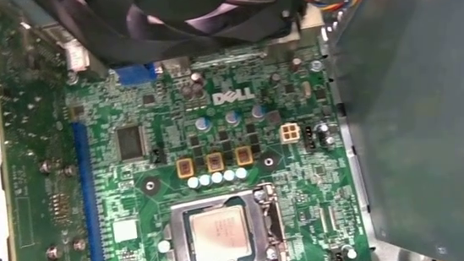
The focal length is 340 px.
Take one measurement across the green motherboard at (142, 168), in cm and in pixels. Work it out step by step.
Physical size ≈ 18.0 cm
Edge pixels: (5, 181), (345, 150)
Size in the image = √((345 − 5)² + (181 − 150)²) = 341 px
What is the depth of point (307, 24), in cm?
19.7
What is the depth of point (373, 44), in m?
0.166
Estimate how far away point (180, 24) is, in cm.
15.6
